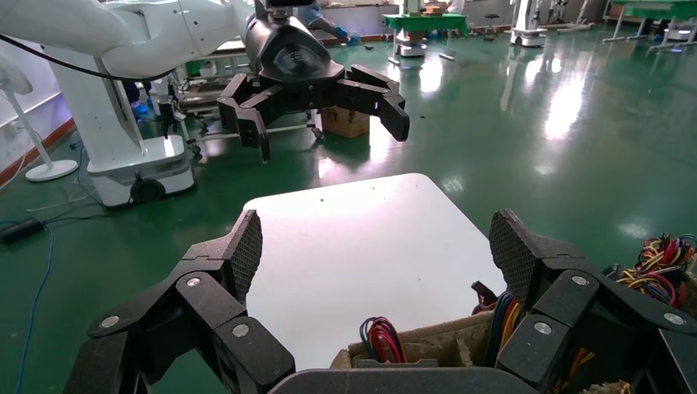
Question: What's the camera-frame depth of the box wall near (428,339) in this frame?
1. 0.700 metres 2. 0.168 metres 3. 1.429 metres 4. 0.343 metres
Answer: 4

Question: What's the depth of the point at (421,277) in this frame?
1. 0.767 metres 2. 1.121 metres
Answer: 1

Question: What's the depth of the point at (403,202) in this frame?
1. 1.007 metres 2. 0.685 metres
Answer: 1

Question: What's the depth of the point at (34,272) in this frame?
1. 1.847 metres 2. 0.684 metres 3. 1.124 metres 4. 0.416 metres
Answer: 1

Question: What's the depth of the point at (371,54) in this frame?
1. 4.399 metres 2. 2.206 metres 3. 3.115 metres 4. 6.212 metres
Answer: 4

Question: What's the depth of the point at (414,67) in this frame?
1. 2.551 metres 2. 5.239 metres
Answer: 2

